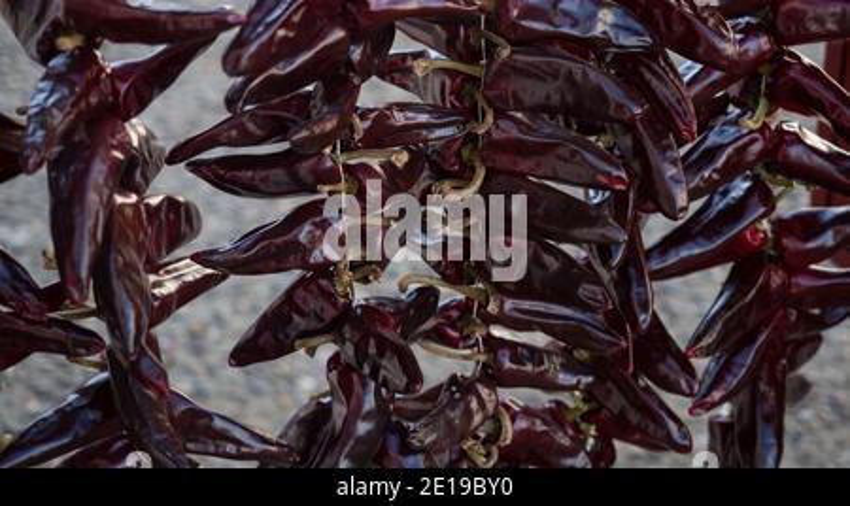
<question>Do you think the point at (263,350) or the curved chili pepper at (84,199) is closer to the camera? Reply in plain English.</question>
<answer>The curved chili pepper at (84,199) sits closer.</answer>
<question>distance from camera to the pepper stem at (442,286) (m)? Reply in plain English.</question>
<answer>Estimated at 1.41 meters.</answer>
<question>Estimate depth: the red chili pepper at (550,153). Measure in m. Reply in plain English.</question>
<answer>Somewhere near 1.34 meters.</answer>
